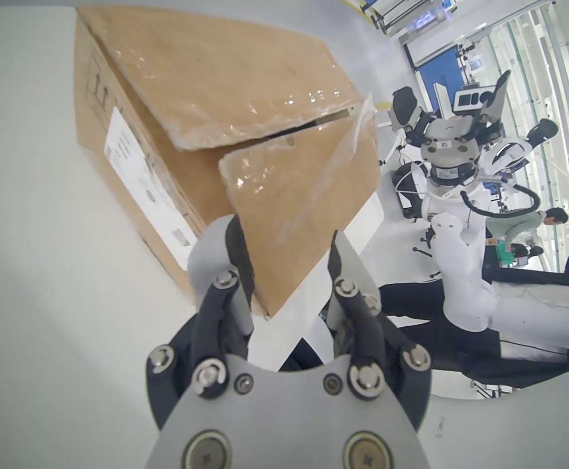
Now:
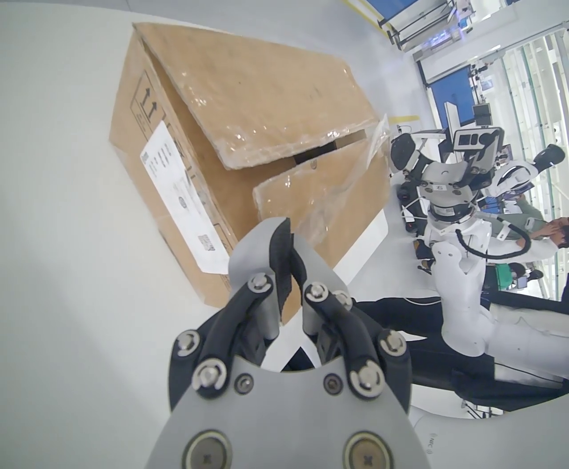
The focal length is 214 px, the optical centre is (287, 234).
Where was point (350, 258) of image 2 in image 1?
hidden
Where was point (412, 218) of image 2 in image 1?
[409, 204]
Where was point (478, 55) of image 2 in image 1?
[465, 34]
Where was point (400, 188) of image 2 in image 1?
[395, 175]
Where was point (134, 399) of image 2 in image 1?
[125, 406]
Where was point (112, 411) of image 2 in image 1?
[102, 420]
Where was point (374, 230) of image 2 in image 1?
[369, 214]
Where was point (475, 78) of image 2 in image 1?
[463, 58]
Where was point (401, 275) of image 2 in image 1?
[402, 261]
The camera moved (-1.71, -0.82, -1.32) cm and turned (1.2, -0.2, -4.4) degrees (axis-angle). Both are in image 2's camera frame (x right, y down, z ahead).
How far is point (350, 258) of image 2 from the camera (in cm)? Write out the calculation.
Match in image 1: hidden, so can't triangulate
Depth by eye ~ 58.5 cm
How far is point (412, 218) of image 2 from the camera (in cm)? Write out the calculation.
Match in image 1: (409, 204)
Lens distortion: small
Corrected for the turn = (409, 204) rotated by (-1.2, 0.2, 4.4) degrees = (411, 218)
Shift in x = 411 - 412 = -1 px, too small to triangulate
Depth by eye ~ 259.9 cm
